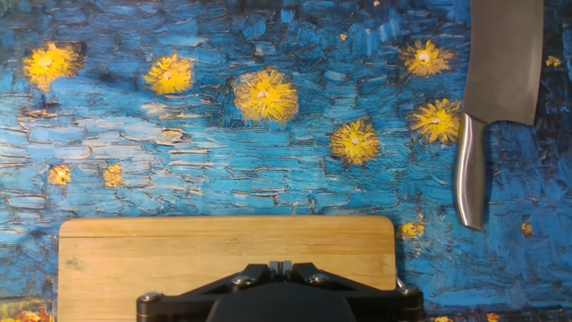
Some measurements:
the handle at column 469, row 165 range from camera: 420mm
the handle at column 469, row 165 length estimate: 113mm
the broad dull-grey metal cleaver at column 507, row 21 camera distance: 443mm
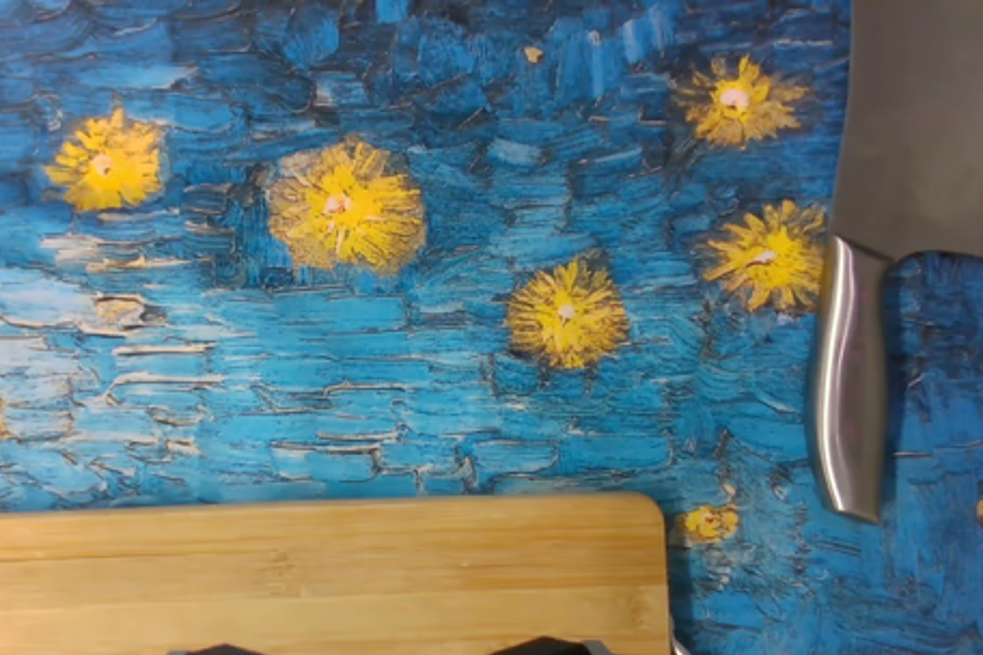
the handle at column 846, row 365 range from camera: 415mm
the board at column 367, row 589 camera distance: 409mm
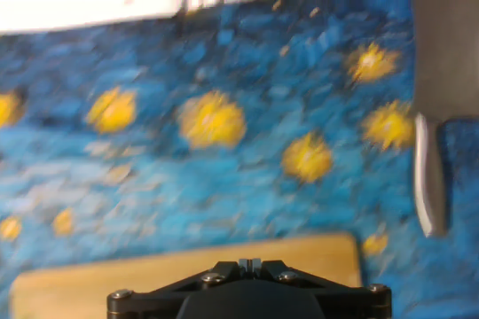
the broad dull-grey metal cleaver at column 453, row 58 range from camera: 423mm
the handle at column 427, row 167 camera distance: 403mm
